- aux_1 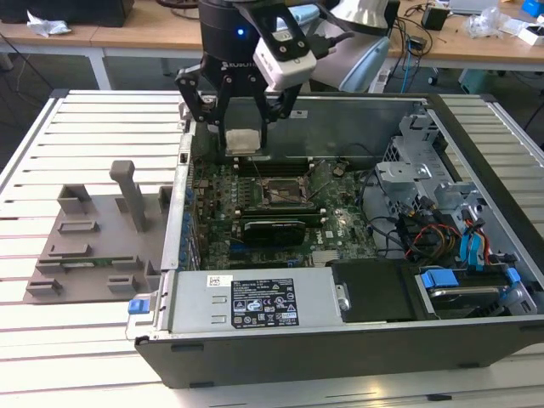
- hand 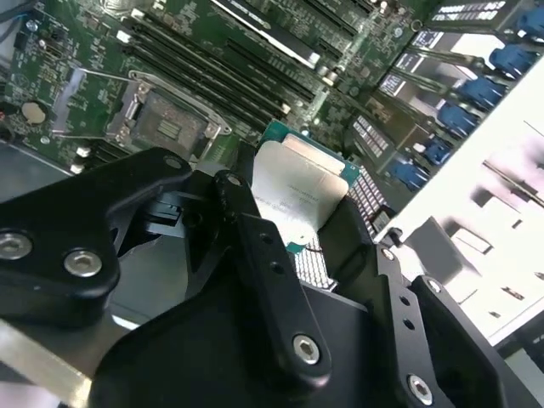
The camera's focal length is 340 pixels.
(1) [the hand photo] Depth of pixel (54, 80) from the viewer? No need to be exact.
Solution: 30cm.
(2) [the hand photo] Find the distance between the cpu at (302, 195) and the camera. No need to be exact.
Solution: 15cm.
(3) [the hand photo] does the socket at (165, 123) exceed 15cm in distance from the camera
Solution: Yes.
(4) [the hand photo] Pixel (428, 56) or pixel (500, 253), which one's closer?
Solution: Pixel (428, 56).
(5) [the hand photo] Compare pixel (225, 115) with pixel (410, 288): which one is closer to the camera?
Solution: Pixel (410, 288).
